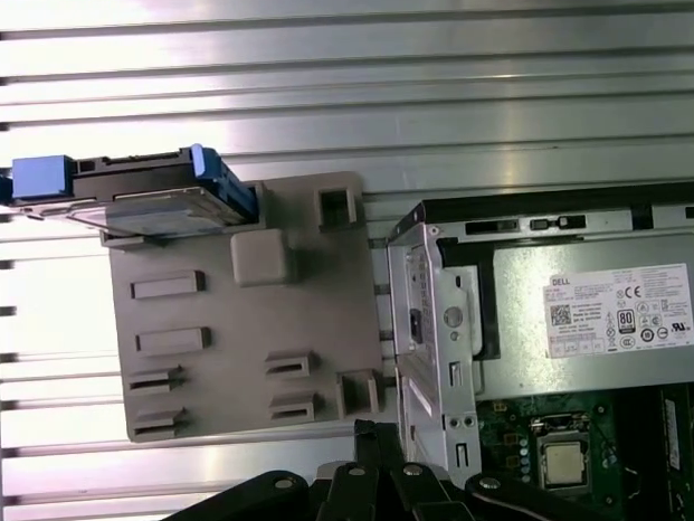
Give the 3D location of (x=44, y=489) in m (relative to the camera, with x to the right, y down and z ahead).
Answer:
(-0.254, 0.192, 0.367)

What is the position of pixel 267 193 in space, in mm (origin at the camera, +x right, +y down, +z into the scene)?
(-66, -55, 366)

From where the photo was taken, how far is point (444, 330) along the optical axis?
207mm

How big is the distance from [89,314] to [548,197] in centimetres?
36.3

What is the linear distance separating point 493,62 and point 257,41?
0.209m

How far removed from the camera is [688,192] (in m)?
0.217

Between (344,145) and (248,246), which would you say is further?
(344,145)

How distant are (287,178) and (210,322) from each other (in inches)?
5.40

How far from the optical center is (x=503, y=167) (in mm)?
387

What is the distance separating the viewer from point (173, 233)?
1.127ft

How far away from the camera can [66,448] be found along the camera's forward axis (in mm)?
368

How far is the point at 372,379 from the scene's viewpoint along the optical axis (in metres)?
0.338

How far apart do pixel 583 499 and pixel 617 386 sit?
195 mm

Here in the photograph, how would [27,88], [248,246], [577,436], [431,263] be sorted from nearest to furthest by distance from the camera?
[431,263] < [248,246] < [577,436] < [27,88]

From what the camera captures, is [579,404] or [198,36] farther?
[198,36]

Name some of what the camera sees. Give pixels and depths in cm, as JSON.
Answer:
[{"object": "disk", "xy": [161, 200], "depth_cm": 23.8}]

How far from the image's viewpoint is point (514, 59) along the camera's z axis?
1.285ft

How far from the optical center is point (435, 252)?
0.212 metres
